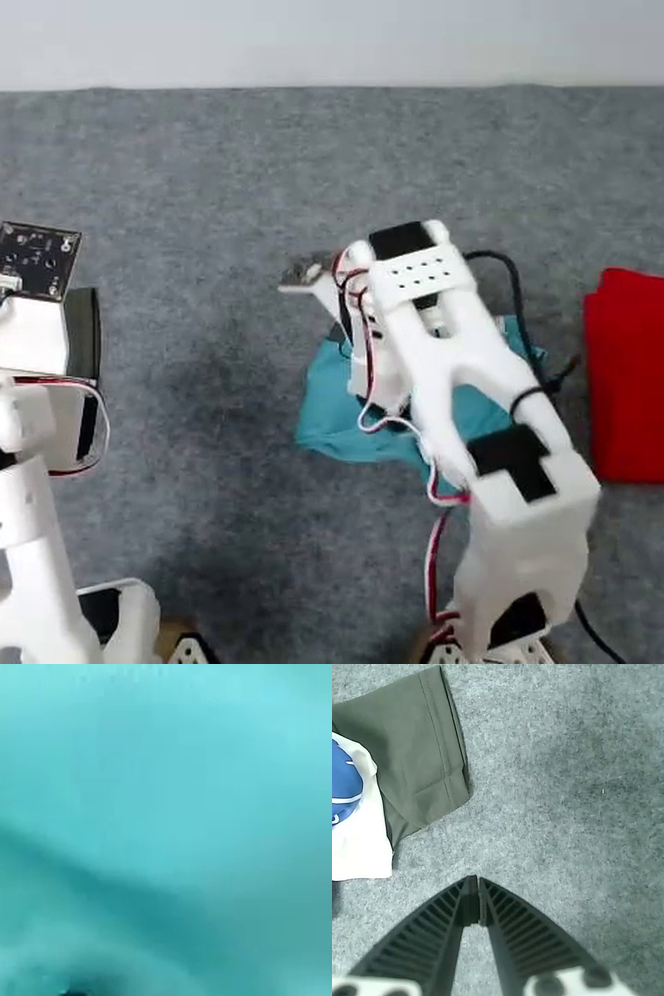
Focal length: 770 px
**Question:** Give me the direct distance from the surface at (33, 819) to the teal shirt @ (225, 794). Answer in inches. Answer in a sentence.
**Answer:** The direct distance between the surface at (33, 819) and the teal shirt @ (225, 794) works out to 1.3 inches.

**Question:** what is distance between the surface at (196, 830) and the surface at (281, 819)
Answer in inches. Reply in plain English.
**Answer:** Straight-line distance, the surface at (196, 830) to the surface at (281, 819): 0.5 inches.

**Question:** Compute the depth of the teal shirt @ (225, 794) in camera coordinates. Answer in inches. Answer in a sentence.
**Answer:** In this image, the depth of the teal shirt @ (225, 794) is roughly 4.8 inches.

